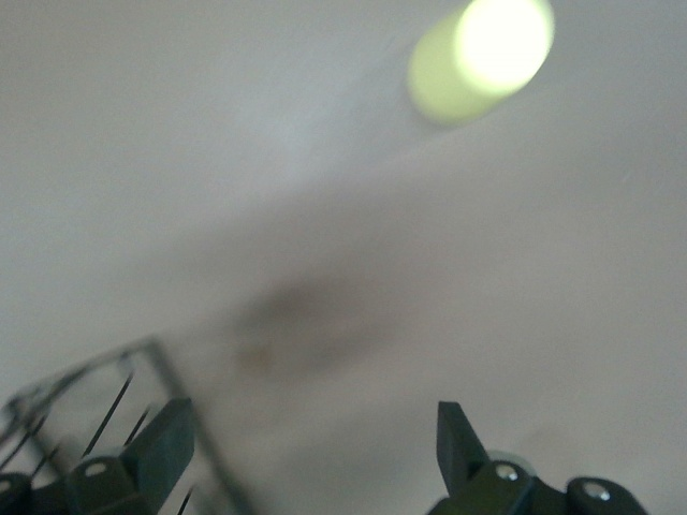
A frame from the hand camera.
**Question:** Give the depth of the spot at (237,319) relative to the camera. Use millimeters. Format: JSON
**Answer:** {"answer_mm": 351}

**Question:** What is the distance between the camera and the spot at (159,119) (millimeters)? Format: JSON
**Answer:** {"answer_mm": 314}

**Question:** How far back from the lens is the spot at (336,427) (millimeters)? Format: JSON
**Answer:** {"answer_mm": 378}

